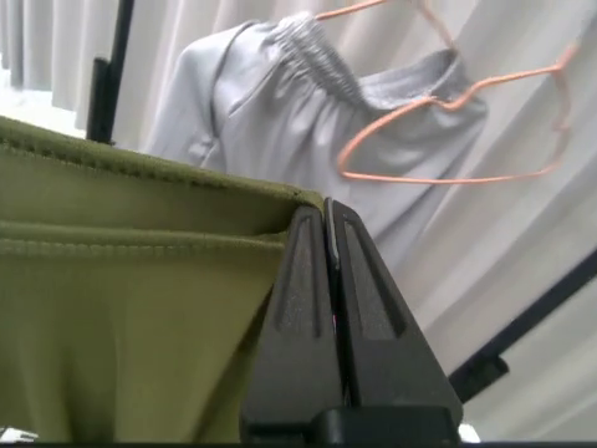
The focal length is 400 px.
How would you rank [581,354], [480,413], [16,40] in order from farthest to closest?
1. [16,40]
2. [480,413]
3. [581,354]

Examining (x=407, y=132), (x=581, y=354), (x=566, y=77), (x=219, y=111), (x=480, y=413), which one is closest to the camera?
(x=219, y=111)

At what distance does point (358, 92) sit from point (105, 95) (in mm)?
478

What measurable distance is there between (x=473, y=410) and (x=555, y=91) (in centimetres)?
91.2

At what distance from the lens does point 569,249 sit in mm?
944

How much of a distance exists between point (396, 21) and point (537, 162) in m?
0.462

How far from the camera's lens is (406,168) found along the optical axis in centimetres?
53.1

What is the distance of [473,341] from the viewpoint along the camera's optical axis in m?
1.143

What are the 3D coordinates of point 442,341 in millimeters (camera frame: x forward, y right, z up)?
(1186, 419, -345)

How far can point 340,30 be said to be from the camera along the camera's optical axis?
40.60 inches

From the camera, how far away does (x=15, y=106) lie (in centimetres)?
161.8

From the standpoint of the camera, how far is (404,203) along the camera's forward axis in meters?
0.561

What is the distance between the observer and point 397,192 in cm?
55.2

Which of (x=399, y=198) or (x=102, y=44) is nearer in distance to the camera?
(x=399, y=198)

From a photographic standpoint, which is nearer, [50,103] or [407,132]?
[407,132]

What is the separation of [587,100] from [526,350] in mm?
632

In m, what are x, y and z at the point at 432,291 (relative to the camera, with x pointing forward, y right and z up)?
(1.145, 0.376, -0.191)

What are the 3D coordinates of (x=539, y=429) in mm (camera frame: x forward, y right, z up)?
(1122, 670, -575)

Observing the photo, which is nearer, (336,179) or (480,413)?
(336,179)

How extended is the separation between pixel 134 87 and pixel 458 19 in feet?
3.696

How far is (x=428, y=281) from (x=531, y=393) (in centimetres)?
40.9

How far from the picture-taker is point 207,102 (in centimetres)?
37.7

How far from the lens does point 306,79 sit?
1.303ft
